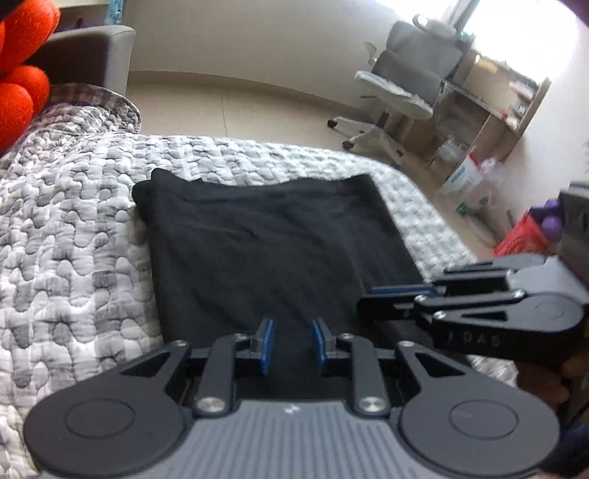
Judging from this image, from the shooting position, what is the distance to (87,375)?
12.0 cm

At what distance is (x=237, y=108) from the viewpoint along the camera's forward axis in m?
1.55

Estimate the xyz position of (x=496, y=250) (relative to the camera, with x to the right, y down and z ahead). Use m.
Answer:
(1.357, -0.062, 1.447)

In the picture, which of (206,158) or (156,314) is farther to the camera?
(206,158)

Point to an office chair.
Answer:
(401, 88)

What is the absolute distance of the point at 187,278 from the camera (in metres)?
0.18

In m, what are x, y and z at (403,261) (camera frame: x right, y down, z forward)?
(0.118, 0.002, 0.274)

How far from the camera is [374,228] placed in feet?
0.95

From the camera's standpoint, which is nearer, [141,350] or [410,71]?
[141,350]

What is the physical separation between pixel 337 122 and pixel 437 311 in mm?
1944

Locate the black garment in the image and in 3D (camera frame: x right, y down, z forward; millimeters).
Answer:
(265, 250), at (-20, -7, 215)

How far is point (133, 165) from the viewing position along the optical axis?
248mm

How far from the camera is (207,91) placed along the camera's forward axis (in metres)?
1.64

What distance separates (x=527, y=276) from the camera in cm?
13.8

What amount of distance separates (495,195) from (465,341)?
1989mm

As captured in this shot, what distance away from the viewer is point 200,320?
0.544 feet

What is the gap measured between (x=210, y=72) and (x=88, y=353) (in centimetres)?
215.3

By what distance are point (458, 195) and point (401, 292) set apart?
1832 millimetres

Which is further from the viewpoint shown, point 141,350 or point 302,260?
point 302,260
